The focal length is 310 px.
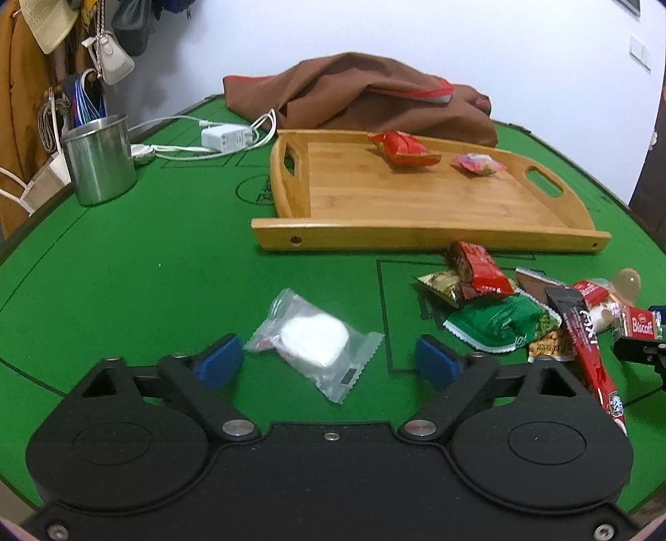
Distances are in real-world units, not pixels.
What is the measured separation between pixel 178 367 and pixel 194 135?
0.507m

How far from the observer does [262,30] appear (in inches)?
26.82

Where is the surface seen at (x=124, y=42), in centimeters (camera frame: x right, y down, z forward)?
(-46.5, -49.5, 44.3)

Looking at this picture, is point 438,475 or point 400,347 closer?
point 438,475

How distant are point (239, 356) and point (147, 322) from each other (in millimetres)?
80

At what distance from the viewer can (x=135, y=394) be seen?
2.64 inches

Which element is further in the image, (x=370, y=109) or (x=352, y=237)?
(x=370, y=109)

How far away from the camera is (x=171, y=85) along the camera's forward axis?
76.8 cm

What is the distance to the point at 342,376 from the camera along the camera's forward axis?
0.150 m

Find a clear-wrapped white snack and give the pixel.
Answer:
(314,339)

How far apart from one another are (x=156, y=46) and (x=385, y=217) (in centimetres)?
96.6

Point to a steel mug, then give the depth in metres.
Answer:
(99, 162), 0.263 metres

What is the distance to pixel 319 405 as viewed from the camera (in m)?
0.140

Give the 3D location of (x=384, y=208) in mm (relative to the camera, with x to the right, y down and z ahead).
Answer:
(48, -49, 274)

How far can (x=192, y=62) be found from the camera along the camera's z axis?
72.7cm

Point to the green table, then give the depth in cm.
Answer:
[124,270], 20.4 cm

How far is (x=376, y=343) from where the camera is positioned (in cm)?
17.0

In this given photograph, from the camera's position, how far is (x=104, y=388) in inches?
2.92

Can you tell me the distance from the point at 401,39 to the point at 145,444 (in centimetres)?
95.3

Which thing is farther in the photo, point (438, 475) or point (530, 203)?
point (530, 203)
